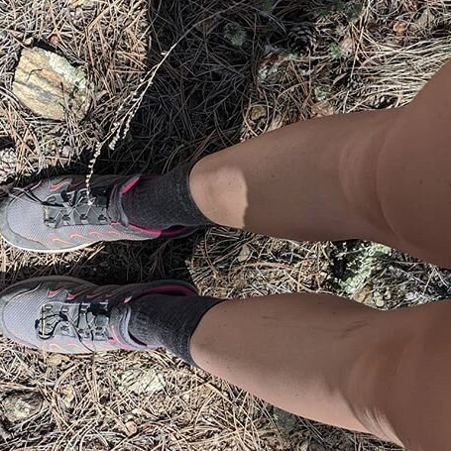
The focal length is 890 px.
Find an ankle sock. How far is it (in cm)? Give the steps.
Position in the image: (164, 201)
Opposite edges: (121, 203), (193, 201)
Size in the image = √((193 - 121)² + (203 - 201)²) = 72 px
True size ≈ 8.5 cm
Depth = focal length · true size / size in the image = 890 · 8.5 / 72 = 105.1 cm
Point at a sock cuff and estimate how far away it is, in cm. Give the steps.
Position in the image: (169, 321)
Opposite edges: (129, 326), (222, 301)
Size in the image = √((222 - 129)² + (326 - 301)²) = 96 px
True size ≈ 11.1 cm
Depth = focal length · true size / size in the image = 890 · 11.1 / 96 = 102.9 cm
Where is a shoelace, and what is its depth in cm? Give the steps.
Position in the image: (74, 321)
Opposite edges: (37, 321), (108, 322)
Size in the image = √((108 - 37)² + (322 - 321)²) = 71 px
True size ≈ 9.1 cm
Depth = focal length · true size / size in the image = 890 · 9.1 / 71 = 114.1 cm
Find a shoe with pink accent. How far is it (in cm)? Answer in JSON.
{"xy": [73, 314], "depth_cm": 113.6}
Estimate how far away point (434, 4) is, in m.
1.105
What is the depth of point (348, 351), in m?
0.797
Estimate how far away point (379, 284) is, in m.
1.132
